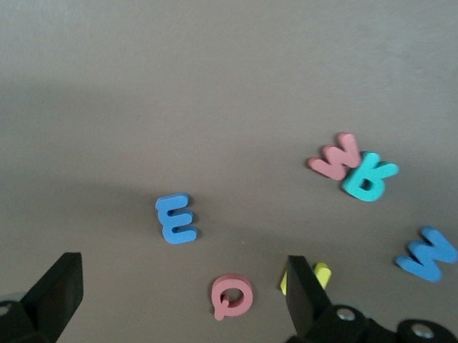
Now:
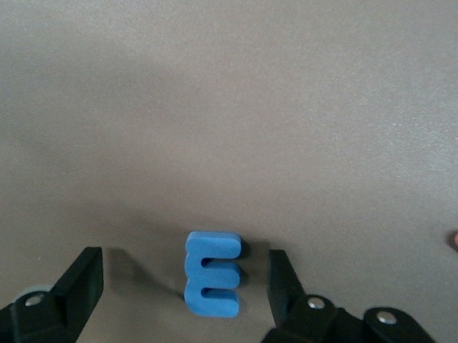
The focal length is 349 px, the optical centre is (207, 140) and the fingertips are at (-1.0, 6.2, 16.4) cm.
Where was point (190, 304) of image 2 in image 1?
[166, 238]
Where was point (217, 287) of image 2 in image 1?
[180, 225]
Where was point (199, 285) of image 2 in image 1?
[169, 226]
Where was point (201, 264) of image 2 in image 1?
[167, 214]
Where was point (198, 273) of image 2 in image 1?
[167, 220]
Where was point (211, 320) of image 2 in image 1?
[181, 245]
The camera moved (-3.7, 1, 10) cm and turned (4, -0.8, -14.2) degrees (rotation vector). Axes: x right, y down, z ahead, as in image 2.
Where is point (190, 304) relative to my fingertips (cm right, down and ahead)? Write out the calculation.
Match in image 1: (166, 238)
Lens distortion: small
Without the rotation = (166, 238) rotated by (-4, 0.8, 14.2) degrees = (144, 252)
Disparity in y = 252 − 304 = -52 px
Pixels from centre = 252 − 140 = 112 px
Depth = (focal length × move down − pixels from centre × move ahead) / disparity = (349 × 1 − 112 × 10) / (-52) = (349 − 1120) / (-52) = -771 / (-52) = 14.8 cm
Right of the camera = (x − centre x) × depth / focal length = (190 − 207) × 14.8 / 349 = -0.7 cm
Down from the camera = (y − centre y) × depth / focal length = (304 − 140) × 14.8 / 349 = 7.0 cm
From the fingertips = (right, down, depth) − fingertips = (-0.7, 7.0, 14.8) − (-1.0, 6.2, 16.4) = (0.3, 0.8, -1.6) cm
Between the fingers? yes
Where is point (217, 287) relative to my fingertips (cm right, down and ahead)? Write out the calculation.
Match in image 1: (180, 225)
Lens distortion: small
Without the rotation = (180, 225) rotated by (-4, 0.8, 14.2) degrees = (161, 242)
Disparity in x = 161 − 217 = -56 px
Pixels from centre = 161 − 207 = -46 px
Depth = (focal length × move right − pixels from centre × move ahead) / disparity = (349 × (-3.7) − (-46) × 10) / (-56) = (-1291.3 − (-460)) / (-56) = -831.3 / (-56) = 14.8 cm
Right of the camera = (x − centre x) × depth / focal length = (217 − 207) × 14.8 / 349 = 0.4 cm
Down from the camera = (y − centre y) × depth / focal length = (287 − 140) × 14.8 / 349 = 6.2 cm
From the fingertips = (right, down, depth) − fingertips = (0.4, 6.2, 14.8) − (-1.0, 6.2, 16.4) = (1.4, 0.0, -1.6) cm
Between the fingers? yes
